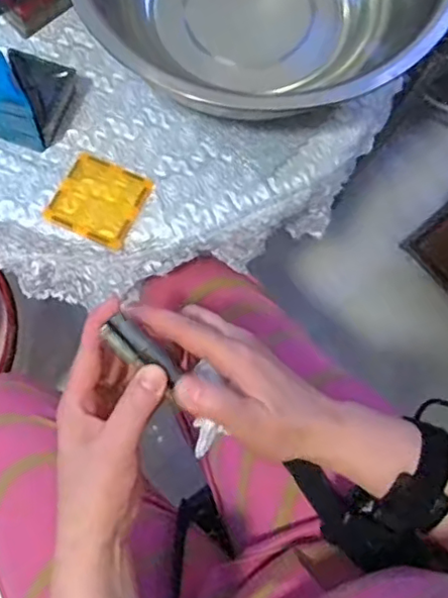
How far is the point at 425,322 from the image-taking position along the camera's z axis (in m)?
1.192

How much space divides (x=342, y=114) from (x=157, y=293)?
0.833ft

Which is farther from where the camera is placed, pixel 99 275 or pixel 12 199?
pixel 99 275

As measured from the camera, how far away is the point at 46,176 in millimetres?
545

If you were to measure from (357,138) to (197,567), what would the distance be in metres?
0.444

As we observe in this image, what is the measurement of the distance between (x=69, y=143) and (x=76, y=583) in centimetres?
37.7

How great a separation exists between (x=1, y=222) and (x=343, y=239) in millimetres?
781

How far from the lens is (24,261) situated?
1.992 ft

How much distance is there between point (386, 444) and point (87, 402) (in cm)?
19.9

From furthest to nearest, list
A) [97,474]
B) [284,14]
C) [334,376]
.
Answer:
[284,14] > [334,376] > [97,474]

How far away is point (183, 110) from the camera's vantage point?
579 millimetres

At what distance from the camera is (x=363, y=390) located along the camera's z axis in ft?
1.911

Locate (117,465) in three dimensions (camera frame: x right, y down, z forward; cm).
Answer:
(-6.7, 10.1, 37.8)

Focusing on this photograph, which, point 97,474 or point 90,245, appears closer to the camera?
point 97,474

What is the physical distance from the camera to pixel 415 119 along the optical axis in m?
1.180

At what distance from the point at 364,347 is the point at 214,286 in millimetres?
697

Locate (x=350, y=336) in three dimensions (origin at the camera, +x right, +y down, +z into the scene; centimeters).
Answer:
(24.5, 6.8, 125.5)

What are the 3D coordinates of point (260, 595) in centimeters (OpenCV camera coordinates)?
(2.4, 21.9, 48.5)

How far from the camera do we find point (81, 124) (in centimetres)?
56.6

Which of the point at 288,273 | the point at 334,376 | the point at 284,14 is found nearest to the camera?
the point at 334,376

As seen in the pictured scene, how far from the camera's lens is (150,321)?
416 mm

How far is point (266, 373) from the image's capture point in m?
0.418

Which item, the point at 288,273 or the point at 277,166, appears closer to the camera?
the point at 277,166
